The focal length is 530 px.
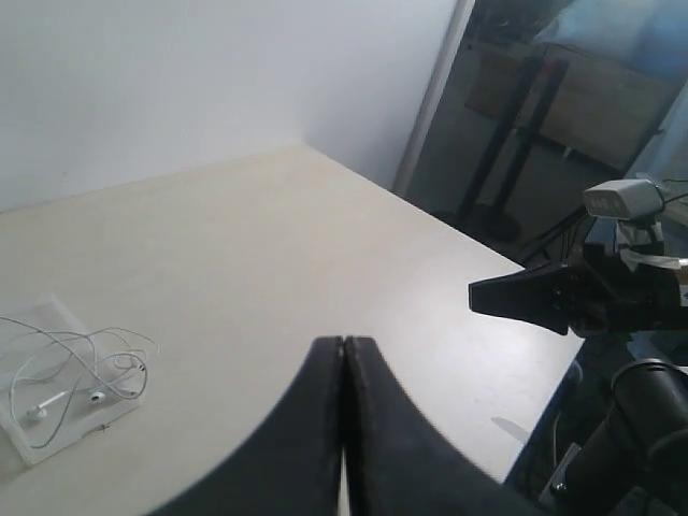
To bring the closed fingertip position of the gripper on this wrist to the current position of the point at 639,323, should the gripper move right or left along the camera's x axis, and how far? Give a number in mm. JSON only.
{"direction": "right", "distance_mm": 222}

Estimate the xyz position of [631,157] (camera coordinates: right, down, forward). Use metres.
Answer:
(1.162, -0.308, 2.145)

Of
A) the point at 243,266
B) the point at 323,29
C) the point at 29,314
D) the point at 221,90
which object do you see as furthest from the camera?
the point at 323,29

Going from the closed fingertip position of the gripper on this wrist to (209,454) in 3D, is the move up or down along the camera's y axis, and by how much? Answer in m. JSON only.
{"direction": "down", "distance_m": 0.177}

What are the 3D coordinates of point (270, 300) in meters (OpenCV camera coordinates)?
(-0.097, 0.090, 0.719)

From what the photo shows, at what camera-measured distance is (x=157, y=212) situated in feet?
2.708

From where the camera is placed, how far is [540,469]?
678mm

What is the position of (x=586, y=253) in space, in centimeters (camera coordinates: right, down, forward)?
(19.3, 1.5, 42.1)

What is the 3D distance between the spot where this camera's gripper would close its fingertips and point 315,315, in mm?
604

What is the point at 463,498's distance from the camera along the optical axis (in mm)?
61

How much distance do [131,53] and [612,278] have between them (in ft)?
2.211

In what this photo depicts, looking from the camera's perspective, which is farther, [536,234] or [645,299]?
[536,234]

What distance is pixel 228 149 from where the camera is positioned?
3.348 feet

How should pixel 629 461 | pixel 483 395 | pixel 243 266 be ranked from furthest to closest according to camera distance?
pixel 243 266 → pixel 483 395 → pixel 629 461

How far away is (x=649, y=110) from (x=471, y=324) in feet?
6.247

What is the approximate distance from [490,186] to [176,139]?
6.785 feet

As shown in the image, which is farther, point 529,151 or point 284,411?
point 529,151

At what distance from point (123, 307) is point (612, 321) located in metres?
0.521

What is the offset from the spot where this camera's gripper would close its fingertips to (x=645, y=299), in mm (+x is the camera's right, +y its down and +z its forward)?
(225, 17, 279)

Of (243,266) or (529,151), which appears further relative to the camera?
(529,151)

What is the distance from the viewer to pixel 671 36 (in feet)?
6.868

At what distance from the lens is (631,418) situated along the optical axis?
1.629ft

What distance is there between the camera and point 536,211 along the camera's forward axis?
2687mm

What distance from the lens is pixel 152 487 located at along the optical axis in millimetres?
467

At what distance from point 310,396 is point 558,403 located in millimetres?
745

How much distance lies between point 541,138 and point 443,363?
6.818 feet

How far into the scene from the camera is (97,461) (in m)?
0.474
